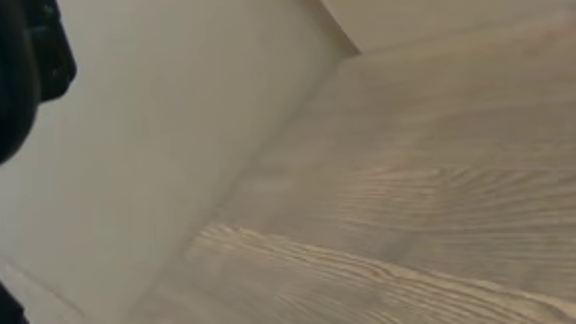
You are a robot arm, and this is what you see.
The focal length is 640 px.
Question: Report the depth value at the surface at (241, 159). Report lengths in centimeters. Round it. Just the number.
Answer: 107

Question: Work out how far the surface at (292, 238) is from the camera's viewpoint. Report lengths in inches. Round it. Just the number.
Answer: 31

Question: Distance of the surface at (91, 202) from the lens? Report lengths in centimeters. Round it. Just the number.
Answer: 97

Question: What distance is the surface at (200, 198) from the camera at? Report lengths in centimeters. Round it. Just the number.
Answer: 104

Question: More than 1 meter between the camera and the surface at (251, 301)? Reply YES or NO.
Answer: NO.

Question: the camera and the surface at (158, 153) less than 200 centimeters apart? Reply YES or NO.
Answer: YES.

